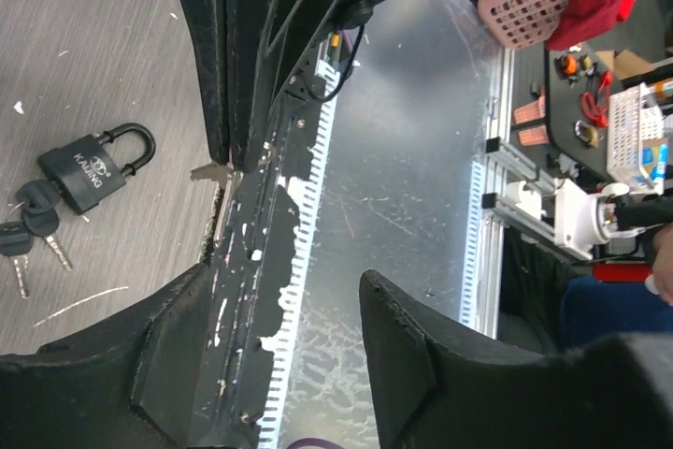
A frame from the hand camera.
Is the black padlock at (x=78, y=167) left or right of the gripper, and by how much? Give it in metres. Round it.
left by 0.17 metres

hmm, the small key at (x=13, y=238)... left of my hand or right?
left

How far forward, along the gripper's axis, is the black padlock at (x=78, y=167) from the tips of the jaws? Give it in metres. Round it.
approx. 0.17 metres

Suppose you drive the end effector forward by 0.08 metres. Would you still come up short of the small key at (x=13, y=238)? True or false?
true

